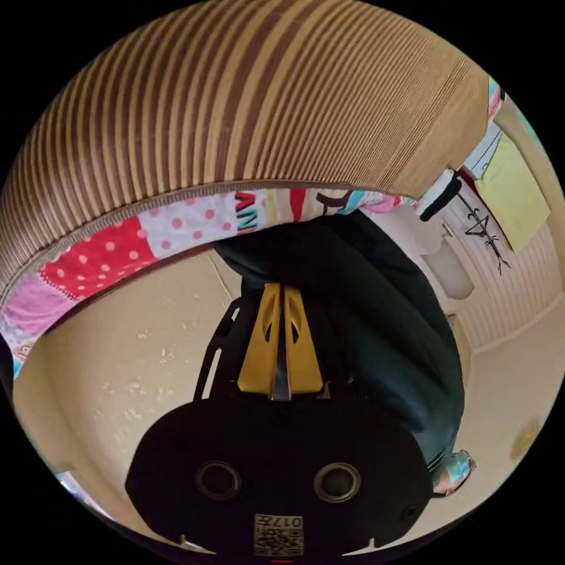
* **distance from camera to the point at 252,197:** 8.4 centimeters
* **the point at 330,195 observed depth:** 12.0 centimeters
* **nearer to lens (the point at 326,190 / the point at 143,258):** the point at 143,258
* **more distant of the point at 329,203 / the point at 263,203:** the point at 329,203
